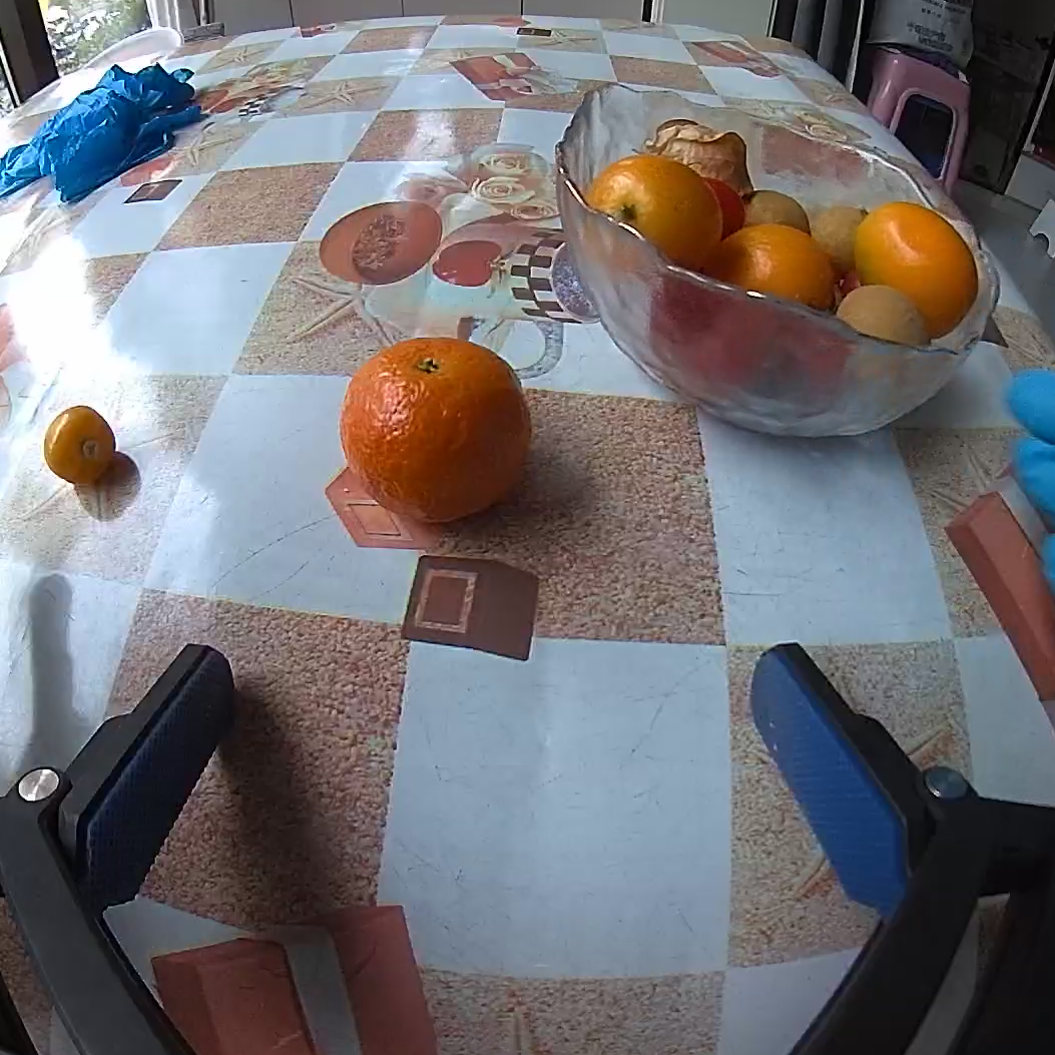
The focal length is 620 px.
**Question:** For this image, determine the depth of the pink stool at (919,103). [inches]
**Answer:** Roughly 40.0 in.

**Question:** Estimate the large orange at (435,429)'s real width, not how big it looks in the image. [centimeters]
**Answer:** I'd put it at 3.7 cm.

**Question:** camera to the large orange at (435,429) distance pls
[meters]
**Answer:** 0.111 m from the camera.

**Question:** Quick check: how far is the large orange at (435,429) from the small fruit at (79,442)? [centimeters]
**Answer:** Around 9.5 cm.

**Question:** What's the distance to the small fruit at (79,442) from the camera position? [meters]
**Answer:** Estimated at 0.130 m.

